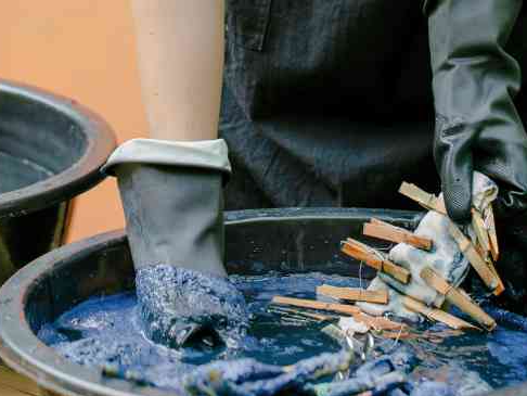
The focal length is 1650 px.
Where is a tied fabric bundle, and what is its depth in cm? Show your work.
Position in the image: (431, 257)
Endpoints: (382, 315), (493, 182)
Span in pixels = √((493 − 382)² + (315 − 182)²) = 173 px
Real span ≈ 14.2 cm
Depth = focal length × real span ÷ span in pixels = 1650 × 14.2 ÷ 173 = 135.4 cm
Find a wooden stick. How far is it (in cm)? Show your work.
Position in the image: (315, 305)
Endpoints: (272, 299), (358, 310)
Span in pixels = √((358 − 272)² + (310 − 299)²) = 87 px
Real span ≈ 7.2 cm
Depth = focal length × real span ÷ span in pixels = 1650 × 7.2 ÷ 87 = 136.6 cm
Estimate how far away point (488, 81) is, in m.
1.316
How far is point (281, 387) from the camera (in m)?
1.117
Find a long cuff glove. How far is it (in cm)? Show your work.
Position in the image: (179, 239)
Endpoints: (159, 141), (198, 341)
Span in pixels = √((198 − 159)² + (341 − 141)²) = 204 px
Real span ≈ 16.6 cm
Depth = focal length × real span ÷ span in pixels = 1650 × 16.6 ÷ 204 = 134.3 cm
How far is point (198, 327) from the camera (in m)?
1.298
